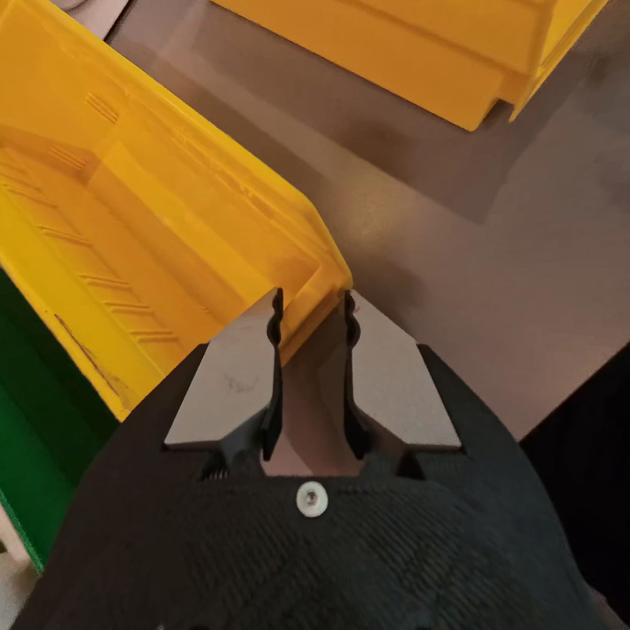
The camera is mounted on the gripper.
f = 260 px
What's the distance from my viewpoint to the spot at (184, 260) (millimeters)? 218 millimeters
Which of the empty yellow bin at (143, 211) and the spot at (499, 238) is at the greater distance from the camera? the empty yellow bin at (143, 211)
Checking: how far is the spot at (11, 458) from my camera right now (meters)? 0.123 meters
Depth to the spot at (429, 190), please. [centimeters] 17.9 centimeters
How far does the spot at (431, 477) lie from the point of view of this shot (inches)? 2.2 inches
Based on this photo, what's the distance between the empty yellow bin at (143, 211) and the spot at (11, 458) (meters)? 0.192 meters
